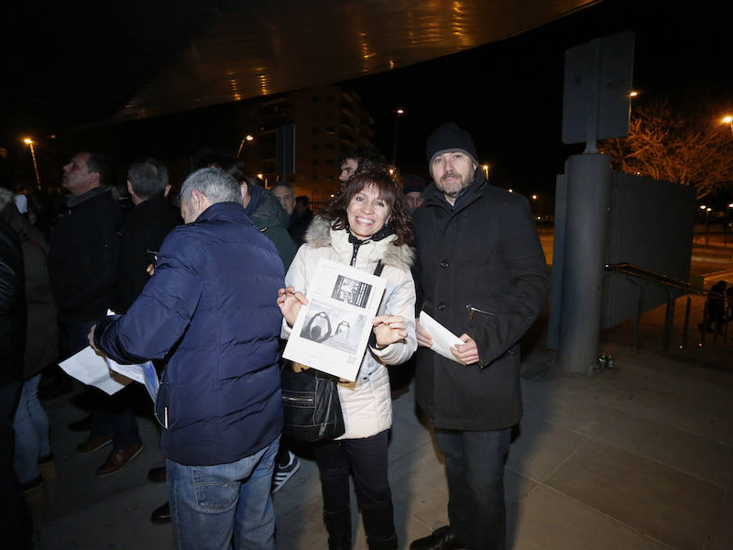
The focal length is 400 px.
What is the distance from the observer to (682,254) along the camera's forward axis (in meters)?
8.51

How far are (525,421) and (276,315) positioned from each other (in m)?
3.33

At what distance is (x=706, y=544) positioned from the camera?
2631 mm

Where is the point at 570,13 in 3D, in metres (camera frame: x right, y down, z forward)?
(2.93, -3.77, 5.89)

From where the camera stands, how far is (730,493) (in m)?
3.14

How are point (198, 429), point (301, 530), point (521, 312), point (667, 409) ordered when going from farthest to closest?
point (667, 409), point (301, 530), point (521, 312), point (198, 429)

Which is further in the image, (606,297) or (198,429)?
(606,297)

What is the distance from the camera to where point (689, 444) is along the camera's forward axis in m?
3.82

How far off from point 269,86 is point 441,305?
10.6 meters

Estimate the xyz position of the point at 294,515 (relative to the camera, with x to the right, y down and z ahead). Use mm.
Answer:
(-524, 1741, 2873)

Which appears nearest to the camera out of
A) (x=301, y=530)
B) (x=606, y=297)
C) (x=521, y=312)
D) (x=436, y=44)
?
(x=521, y=312)

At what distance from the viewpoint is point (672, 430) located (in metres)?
4.06

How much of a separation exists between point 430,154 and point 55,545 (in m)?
3.45

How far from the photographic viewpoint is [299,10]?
5.64 metres

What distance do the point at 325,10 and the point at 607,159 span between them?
14.2ft

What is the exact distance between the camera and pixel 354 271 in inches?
72.2

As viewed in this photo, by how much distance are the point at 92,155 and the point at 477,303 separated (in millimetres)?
3261

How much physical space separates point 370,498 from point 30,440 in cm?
257

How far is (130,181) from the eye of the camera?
3.24 meters

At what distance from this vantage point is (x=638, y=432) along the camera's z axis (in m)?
4.01

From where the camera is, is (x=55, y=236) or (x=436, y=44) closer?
(x=55, y=236)

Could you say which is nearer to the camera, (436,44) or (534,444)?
(534,444)

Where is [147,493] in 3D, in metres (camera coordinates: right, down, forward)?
(-1.70, 1.70, 3.03)
